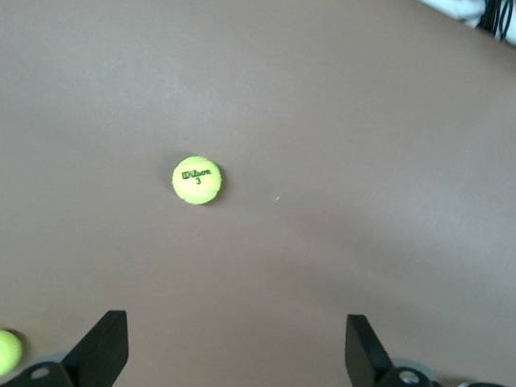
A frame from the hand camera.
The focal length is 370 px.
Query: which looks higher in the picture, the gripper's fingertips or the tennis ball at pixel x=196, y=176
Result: the tennis ball at pixel x=196, y=176
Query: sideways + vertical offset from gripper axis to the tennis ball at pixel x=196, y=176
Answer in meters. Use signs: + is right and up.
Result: -0.078, 0.056
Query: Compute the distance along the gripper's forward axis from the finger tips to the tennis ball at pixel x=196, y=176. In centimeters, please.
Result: 35.5
